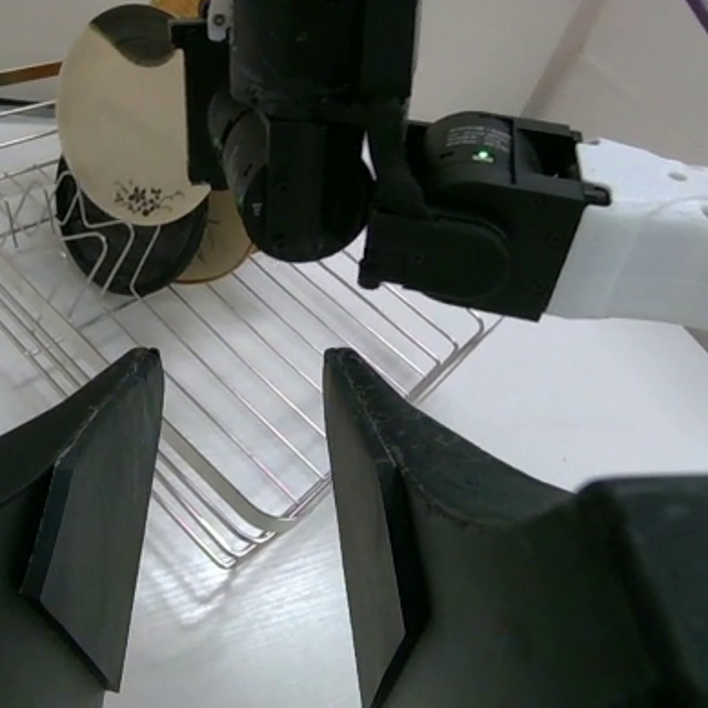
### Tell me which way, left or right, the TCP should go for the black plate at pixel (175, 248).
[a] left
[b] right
[a] left

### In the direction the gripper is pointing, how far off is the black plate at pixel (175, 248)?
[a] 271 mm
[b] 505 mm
[a] 271 mm

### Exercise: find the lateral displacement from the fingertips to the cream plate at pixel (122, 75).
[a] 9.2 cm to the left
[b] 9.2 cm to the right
[a] 9.2 cm to the left

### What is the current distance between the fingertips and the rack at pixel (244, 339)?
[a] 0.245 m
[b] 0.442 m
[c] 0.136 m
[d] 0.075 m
[b] 0.442 m

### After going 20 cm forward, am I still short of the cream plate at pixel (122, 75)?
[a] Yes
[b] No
[a] Yes

